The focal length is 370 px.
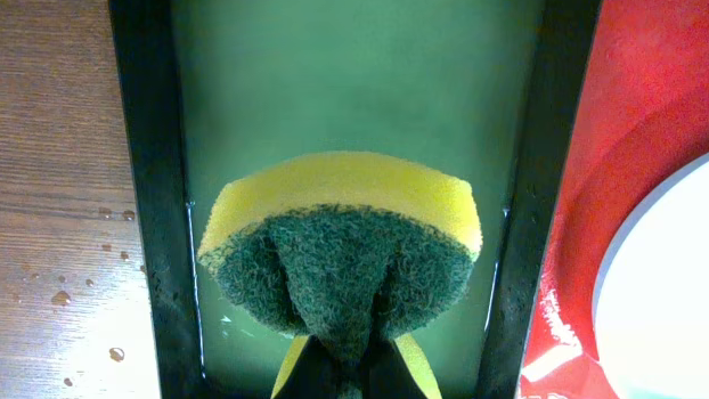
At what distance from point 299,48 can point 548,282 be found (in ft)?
0.606

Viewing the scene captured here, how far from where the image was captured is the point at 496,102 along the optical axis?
183 millimetres

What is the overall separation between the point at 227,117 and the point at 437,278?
159mm

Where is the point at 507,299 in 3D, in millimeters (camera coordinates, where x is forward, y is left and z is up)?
(197, -82, -53)

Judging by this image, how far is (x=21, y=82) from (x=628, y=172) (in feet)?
1.075

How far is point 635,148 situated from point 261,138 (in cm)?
19.1

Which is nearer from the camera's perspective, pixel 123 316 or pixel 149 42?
pixel 149 42

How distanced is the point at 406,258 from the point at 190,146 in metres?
0.168

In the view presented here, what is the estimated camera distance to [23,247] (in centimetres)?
23.0

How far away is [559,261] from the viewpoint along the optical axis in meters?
0.203

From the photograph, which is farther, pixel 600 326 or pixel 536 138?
pixel 600 326

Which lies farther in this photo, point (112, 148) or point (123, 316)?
point (123, 316)

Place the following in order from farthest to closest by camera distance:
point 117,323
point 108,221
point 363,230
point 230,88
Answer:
point 117,323
point 108,221
point 230,88
point 363,230

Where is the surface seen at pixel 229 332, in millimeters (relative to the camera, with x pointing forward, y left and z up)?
(233, 79, -84)

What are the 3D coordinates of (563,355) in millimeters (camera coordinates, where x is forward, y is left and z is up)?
(219, -125, -93)

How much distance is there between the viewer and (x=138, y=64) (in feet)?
0.538

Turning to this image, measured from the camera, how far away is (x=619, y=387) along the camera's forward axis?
0.216 meters

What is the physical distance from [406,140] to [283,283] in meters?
0.131

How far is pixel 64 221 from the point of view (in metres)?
0.223

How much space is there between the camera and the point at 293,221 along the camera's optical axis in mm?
66

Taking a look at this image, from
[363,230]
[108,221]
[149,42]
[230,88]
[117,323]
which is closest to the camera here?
[363,230]

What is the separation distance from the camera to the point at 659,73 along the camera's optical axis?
174mm

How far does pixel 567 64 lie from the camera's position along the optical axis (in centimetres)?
15.2
